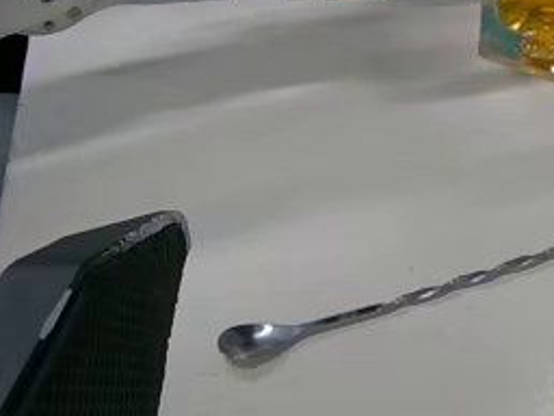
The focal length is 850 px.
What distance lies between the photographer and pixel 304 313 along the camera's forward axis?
1.066 feet

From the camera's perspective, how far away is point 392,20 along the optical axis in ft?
1.532

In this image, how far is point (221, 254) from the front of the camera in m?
0.352

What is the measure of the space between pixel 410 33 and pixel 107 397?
0.403m

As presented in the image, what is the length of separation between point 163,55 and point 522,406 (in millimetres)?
269

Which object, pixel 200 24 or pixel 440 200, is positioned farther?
pixel 200 24

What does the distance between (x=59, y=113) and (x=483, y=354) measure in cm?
24.2

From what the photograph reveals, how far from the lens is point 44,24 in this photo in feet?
1.231

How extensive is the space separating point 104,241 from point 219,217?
11.23 inches

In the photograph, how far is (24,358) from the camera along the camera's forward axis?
0.068m

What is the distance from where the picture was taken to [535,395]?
289mm

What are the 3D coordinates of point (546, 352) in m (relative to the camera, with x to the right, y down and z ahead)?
(0.097, 0.052, 0.300)

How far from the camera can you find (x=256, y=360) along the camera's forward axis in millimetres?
309

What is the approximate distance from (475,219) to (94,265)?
0.290m

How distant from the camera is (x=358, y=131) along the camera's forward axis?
0.400 m

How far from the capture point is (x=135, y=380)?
0.086 meters

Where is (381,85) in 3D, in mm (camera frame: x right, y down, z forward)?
(53, -62, 424)

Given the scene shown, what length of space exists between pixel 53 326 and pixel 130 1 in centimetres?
33.1

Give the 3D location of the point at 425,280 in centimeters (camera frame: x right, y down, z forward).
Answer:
(5.8, 2.8, 32.9)
